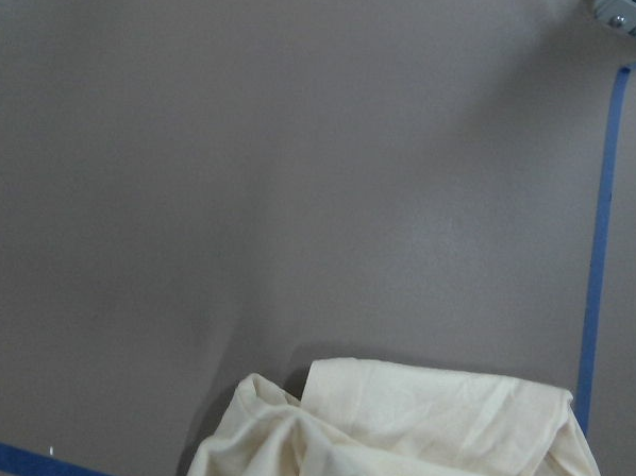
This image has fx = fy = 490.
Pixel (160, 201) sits ten inches from the camera.
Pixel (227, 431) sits nine inches from the camera.
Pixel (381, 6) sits thirteen inches from the camera.
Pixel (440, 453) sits ten inches from the camera.
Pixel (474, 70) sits thirteen inches from the camera.
